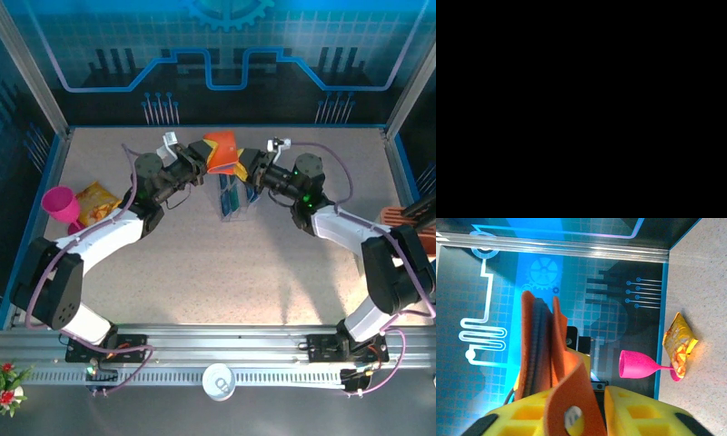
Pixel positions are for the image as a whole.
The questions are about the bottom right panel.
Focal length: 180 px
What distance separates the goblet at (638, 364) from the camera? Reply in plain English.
Roughly 50.9 cm.
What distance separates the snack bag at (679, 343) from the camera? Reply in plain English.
That's 47.8 cm.
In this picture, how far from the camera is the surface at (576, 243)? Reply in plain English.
Approximately 71.1 cm.
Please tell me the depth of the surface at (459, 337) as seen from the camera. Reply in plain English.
Its depth is about 73.5 cm.
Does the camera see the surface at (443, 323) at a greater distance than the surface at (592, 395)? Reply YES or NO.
YES.
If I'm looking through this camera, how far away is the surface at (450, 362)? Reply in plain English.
Approximately 73.2 cm.
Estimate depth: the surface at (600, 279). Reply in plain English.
Approximately 73.3 cm.
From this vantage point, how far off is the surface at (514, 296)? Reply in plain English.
Depth: 73.7 cm.
